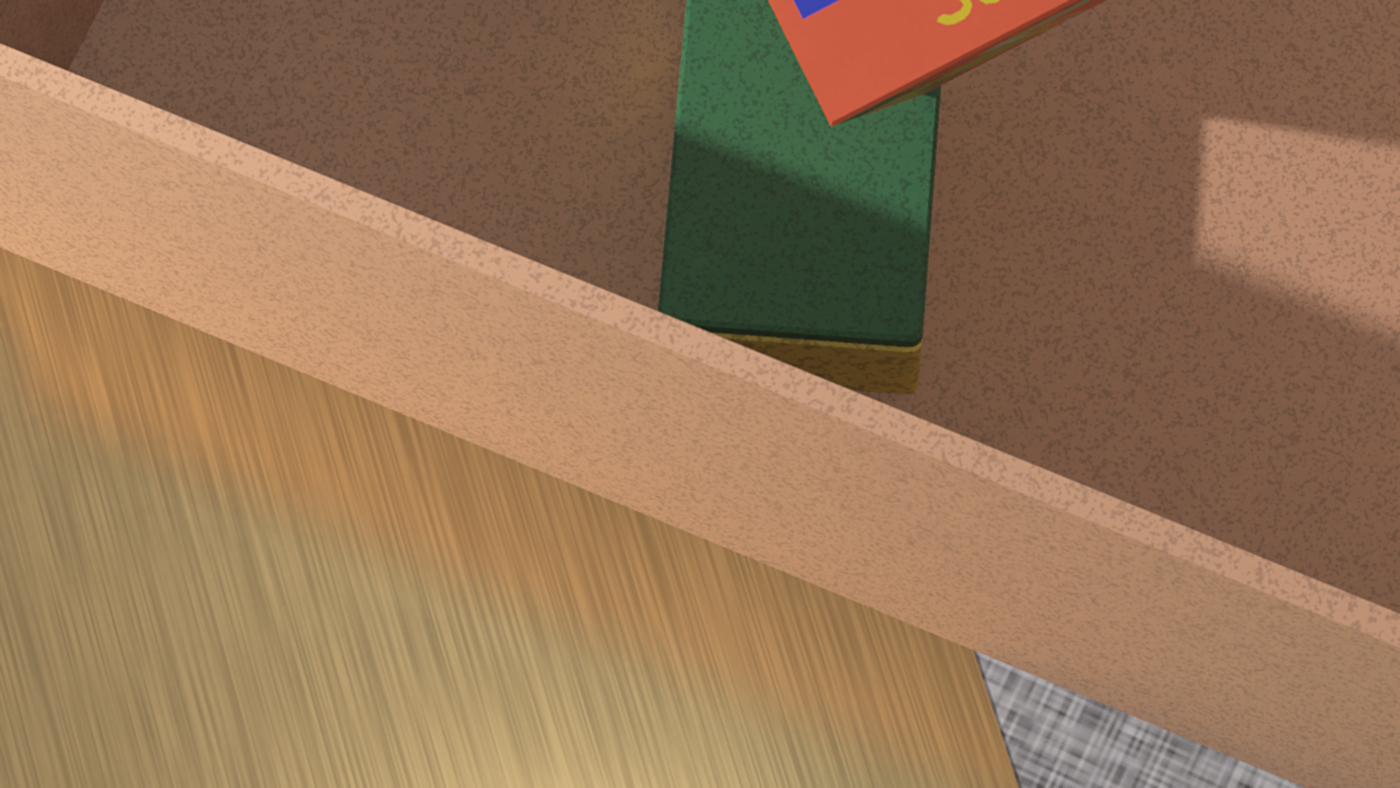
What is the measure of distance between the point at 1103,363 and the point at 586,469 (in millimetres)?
119

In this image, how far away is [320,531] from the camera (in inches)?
41.60

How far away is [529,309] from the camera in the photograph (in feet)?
3.138

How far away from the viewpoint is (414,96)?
3.564 ft

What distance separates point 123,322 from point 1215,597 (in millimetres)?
272

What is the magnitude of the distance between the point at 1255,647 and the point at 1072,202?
0.153m

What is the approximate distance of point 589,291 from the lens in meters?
0.946

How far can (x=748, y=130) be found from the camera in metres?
1.041

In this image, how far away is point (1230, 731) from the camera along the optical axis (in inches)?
40.14

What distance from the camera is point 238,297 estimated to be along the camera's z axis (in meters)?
1.036

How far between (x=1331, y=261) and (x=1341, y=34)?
0.055m

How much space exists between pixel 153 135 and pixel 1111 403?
0.232m

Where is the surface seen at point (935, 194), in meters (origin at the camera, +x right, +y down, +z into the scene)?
(0.053, -0.045, 1.077)

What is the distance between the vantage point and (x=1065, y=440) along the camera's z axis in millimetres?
1058

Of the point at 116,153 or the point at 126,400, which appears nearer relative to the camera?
the point at 116,153

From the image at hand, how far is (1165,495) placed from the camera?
1.053m

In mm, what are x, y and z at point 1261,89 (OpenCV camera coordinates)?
(127, -69, 1084)

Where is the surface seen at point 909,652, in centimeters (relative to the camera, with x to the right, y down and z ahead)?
(4.6, 5.7, 104.6)

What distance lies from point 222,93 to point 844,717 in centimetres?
20.3

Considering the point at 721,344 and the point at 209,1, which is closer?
the point at 721,344
